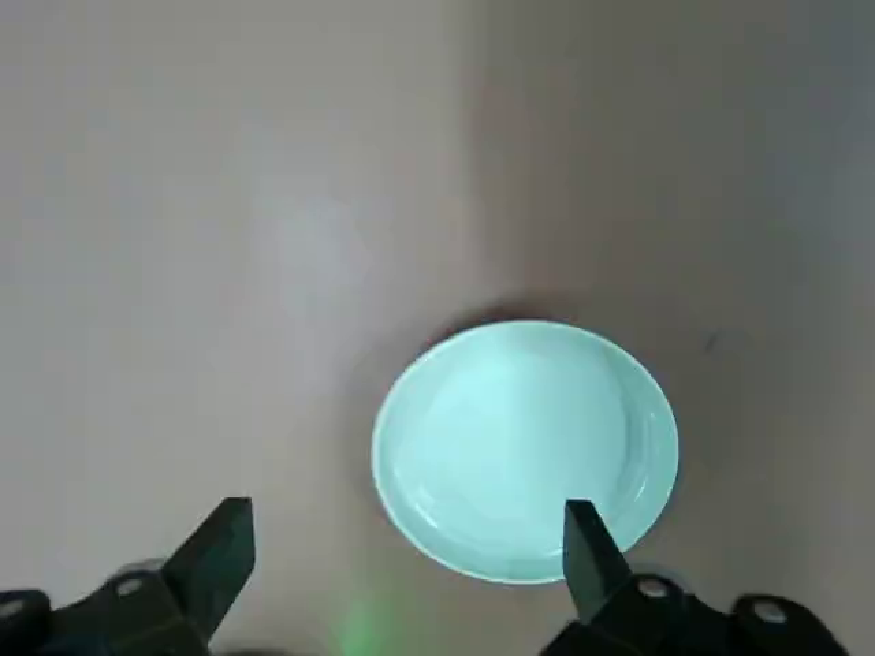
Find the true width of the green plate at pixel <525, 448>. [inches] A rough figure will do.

8 in

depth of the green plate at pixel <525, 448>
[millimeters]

355 mm

